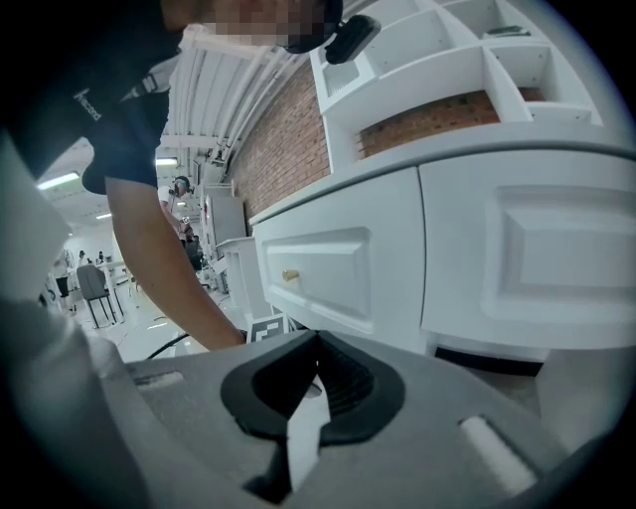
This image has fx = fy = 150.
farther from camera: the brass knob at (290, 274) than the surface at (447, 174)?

Yes.

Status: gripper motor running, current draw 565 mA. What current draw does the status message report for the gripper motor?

The reported current draw is 565 mA.

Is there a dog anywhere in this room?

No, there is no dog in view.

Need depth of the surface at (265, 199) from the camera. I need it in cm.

186.4

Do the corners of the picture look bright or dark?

Dark, with heavy vignetting.

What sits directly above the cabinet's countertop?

White open shelving.

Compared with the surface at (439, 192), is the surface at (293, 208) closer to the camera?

No.

